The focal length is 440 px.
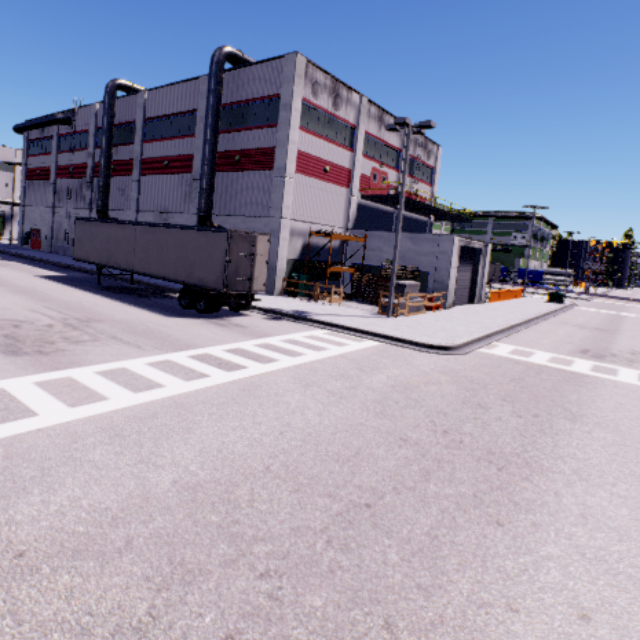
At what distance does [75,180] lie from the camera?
41482 mm

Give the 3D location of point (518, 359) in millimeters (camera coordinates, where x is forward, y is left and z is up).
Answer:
(17840, -7500, -1400)

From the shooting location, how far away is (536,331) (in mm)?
26453

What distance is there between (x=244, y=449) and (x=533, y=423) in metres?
6.96

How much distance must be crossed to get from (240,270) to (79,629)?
52.1ft

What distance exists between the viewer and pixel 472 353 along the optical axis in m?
18.2

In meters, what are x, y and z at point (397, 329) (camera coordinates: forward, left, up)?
(20.04, -3.34, -0.31)

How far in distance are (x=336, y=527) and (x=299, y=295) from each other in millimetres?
22517

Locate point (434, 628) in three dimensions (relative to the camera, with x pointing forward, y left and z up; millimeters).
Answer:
(4723, -1074, -2941)

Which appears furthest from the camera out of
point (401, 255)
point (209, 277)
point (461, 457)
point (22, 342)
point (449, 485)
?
point (401, 255)

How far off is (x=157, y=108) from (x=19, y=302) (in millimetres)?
22477

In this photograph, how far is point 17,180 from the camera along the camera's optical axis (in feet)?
225

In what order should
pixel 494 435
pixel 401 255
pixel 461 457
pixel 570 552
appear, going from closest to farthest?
1. pixel 570 552
2. pixel 461 457
3. pixel 494 435
4. pixel 401 255

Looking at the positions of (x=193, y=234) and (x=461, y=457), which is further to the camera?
(x=193, y=234)

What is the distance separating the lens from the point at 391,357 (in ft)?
52.0

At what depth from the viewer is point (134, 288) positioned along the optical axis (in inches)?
1025

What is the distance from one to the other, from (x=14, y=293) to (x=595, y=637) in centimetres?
2309

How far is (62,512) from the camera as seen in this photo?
5.48 metres

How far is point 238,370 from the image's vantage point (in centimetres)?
1210

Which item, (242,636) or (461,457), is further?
(461,457)

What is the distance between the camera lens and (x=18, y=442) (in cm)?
692

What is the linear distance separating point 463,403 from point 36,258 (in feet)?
128
